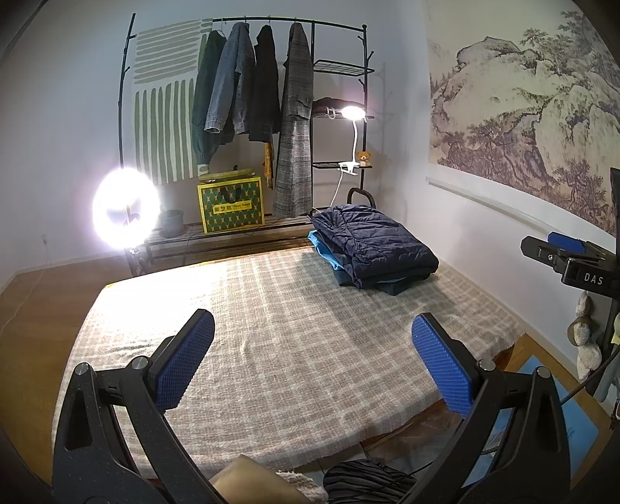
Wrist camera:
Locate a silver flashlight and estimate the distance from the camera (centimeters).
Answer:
not found
Next: the spot at x=489, y=152 or the spot at x=362, y=382, which is closer to the camera?
Answer:
the spot at x=362, y=382
Depth of the spot at x=353, y=237 from the viewer?
Answer:
roughly 70 cm
Give a pixel on the beige plaid cloth, and its distance along the optical axis in centimeters.
Answer:
x=279, y=330, 51 cm
Is the yellow-green box out past 60 cm from the camera? Reply YES or NO.
Answer:
YES
